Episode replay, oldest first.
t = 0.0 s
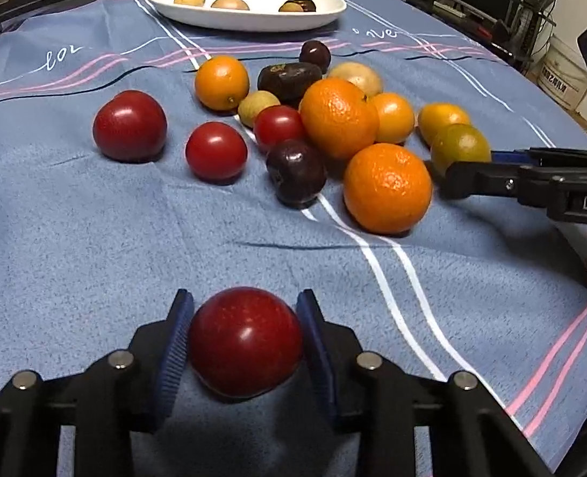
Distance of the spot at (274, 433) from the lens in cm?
roughly 10.2 centimeters
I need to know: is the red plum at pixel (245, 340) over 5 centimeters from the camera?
yep
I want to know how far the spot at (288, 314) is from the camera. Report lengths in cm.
roughly 10.2 centimeters
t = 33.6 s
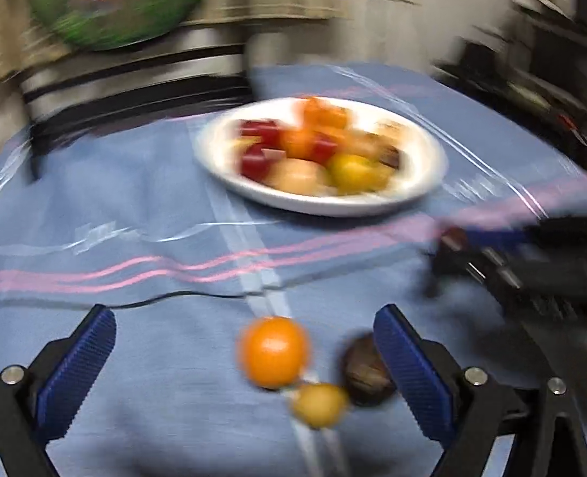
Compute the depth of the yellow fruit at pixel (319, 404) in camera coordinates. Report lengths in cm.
roughly 15.0 centimeters
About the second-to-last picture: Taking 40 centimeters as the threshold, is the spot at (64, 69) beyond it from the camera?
nope
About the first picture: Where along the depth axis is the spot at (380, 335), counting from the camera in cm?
roughly 13.2 centimeters
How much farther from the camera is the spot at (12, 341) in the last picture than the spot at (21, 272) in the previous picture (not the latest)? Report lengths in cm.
4.7 centimeters
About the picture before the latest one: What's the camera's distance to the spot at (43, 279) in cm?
roughly 11.5 centimeters
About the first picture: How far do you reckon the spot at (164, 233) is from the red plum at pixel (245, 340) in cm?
roughly 7.1 centimeters
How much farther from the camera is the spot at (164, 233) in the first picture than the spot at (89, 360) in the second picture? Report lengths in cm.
5.4 centimeters
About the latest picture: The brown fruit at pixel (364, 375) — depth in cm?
roughly 15.5 centimeters
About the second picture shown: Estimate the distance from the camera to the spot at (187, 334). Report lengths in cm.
roughly 19.4 centimeters
